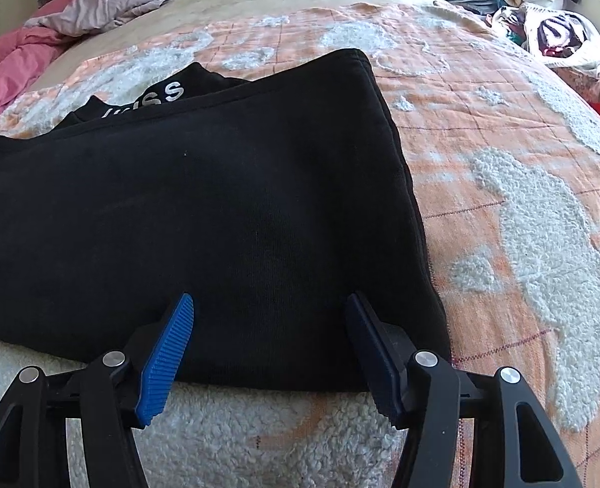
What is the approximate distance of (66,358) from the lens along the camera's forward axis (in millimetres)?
115

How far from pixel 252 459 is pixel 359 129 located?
0.525 feet

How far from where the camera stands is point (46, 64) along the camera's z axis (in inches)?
24.12

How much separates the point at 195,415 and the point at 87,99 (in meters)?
0.390

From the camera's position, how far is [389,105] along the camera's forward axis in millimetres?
212

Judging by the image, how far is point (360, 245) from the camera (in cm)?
12.6

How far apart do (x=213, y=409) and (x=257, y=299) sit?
4.9 cm

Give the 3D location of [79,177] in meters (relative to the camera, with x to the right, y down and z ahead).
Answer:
(-0.149, -0.043, 0.166)

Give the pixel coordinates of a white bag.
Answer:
(572, 42)

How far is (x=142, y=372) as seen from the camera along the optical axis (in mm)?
68

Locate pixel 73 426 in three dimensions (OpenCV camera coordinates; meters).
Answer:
(-0.104, 0.092, 0.099)

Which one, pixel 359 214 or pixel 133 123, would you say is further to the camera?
pixel 133 123

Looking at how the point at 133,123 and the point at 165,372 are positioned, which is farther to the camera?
the point at 133,123

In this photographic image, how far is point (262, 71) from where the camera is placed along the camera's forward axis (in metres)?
0.268

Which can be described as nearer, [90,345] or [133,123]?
[90,345]

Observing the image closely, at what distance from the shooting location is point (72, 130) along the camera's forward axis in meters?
0.214

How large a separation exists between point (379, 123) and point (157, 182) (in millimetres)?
124

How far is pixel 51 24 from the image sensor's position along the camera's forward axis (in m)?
0.582
